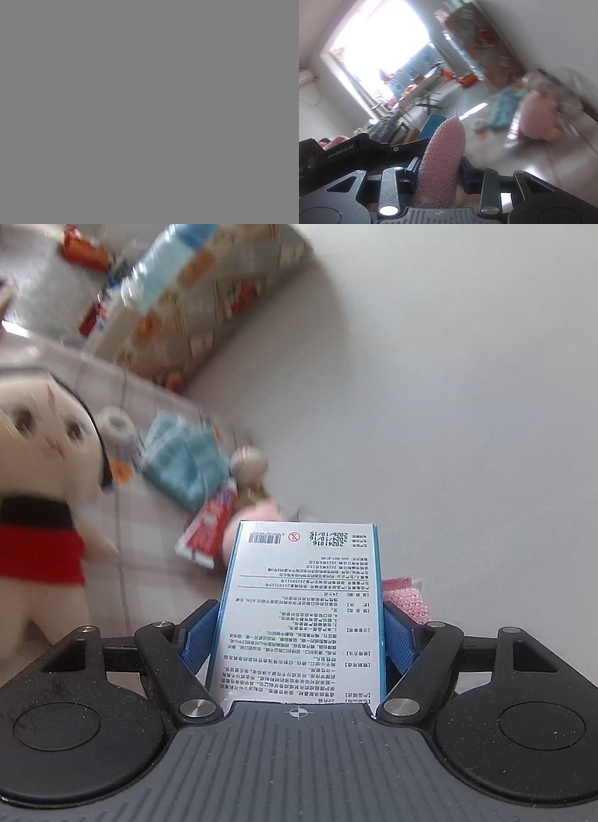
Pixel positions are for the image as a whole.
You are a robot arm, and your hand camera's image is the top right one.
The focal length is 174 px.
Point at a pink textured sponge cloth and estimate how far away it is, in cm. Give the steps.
Pixel: (443, 156)
Opposite edges: (423, 156), (460, 163)
Span in the image = sqrt((460 - 423)^2 + (163 - 156)^2) = 38 px
True span ≈ 2.6 cm
Distance from the camera = focal length * true span / span in the image = 174 * 2.6 / 38 = 11.9 cm
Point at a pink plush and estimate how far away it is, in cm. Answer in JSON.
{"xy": [538, 114], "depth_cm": 26.3}
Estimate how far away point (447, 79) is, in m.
3.57
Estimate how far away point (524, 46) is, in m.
0.50
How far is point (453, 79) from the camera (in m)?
3.31
